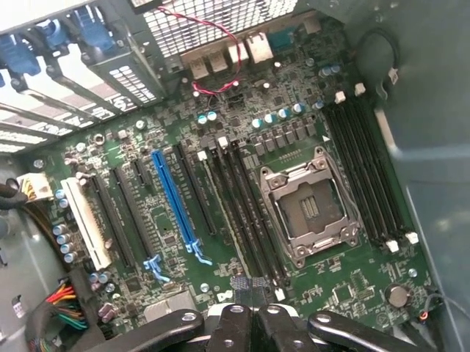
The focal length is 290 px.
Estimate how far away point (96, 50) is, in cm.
16.0
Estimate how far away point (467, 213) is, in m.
0.215
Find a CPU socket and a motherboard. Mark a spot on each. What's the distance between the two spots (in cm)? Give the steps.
CPU socket: pixel (312, 208), depth ≈ 27.8 cm
Motherboard: pixel (196, 201), depth ≈ 26.4 cm
Offset across the image ≈ 11.0 cm
Depth offset = 27.8 - 26.4 = 1.4 cm
Distance = sqrt(offset across the image^2 + depth offset^2) = sqrt(11.0^2 + 1.4^2) = 11.1 cm
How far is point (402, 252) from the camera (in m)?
0.286
